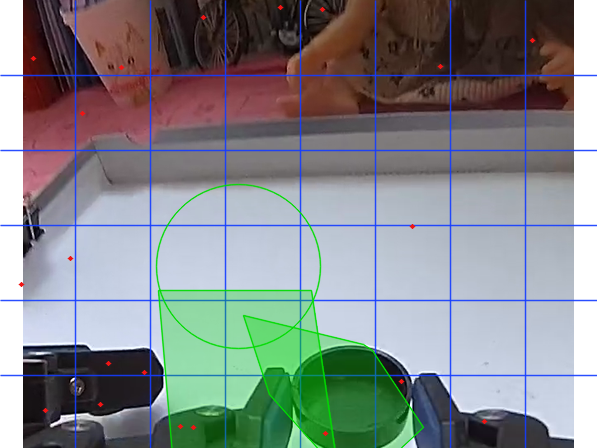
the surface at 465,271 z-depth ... 25.4 cm
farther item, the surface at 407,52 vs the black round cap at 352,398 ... the surface at 407,52
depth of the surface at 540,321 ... 22.3 cm
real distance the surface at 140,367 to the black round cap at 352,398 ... 8.0 cm
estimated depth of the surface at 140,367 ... 19.6 cm
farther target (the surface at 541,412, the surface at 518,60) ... the surface at 518,60
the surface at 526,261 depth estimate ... 25.0 cm
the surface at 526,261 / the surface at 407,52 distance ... 19.4 cm
